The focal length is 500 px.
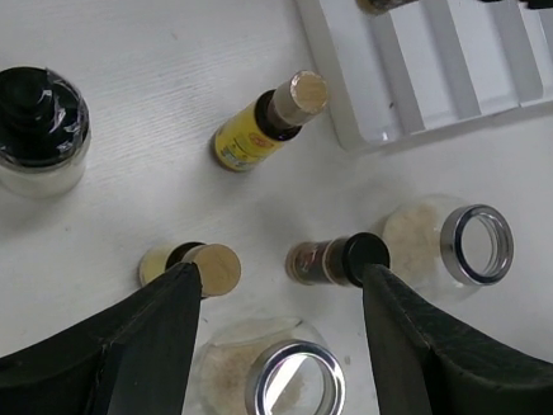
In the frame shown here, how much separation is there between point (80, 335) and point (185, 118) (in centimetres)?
35.1

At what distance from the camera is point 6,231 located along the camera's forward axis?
14.32 inches

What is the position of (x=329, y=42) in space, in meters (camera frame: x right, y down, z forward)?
(0.048, -0.150, 0.454)

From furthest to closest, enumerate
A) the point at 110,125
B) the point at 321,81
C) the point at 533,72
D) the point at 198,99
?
the point at 533,72
the point at 198,99
the point at 110,125
the point at 321,81

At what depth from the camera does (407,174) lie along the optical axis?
51.1 cm

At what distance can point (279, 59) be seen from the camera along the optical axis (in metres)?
0.468

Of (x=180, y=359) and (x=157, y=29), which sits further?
(x=157, y=29)

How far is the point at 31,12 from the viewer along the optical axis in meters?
0.389

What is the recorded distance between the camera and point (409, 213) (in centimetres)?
46.0

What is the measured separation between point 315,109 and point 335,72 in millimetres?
173

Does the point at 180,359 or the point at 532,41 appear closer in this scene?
the point at 180,359

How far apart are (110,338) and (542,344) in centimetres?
58.9

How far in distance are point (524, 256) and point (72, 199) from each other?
1.580 feet

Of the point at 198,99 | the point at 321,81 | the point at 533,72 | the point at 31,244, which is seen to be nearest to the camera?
the point at 321,81

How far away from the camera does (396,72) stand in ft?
1.638

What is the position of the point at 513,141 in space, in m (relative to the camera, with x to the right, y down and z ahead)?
(0.282, -0.079, 0.578)

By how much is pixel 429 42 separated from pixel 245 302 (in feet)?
1.131

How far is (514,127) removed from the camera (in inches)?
22.90

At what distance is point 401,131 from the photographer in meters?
0.509

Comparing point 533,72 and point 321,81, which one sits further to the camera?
point 533,72

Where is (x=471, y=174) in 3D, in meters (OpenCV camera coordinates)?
(0.218, -0.037, 0.545)

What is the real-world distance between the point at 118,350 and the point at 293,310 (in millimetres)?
366

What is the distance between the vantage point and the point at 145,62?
418mm
